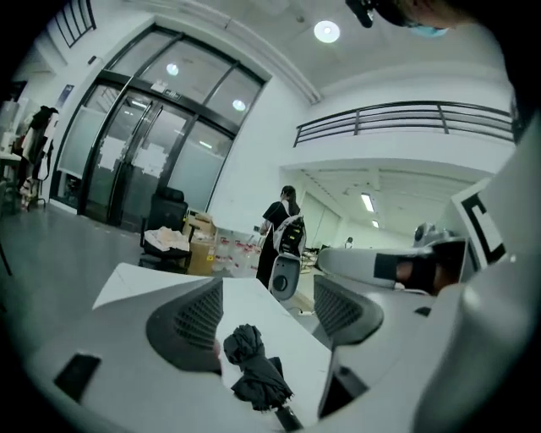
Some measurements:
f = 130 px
Prompt: Give me the range from the camera to point (237, 200).
A) 5.9 ft B) 8.5 ft
Response: B)

Prompt: Does point (299, 205) appear deeper in the image than point (169, 199)?
A) Yes B) No
Response: A)

Prompt: need distance point (169, 199) to point (299, 205)
A) 10.3 ft B) 5.3 ft
Response: A)

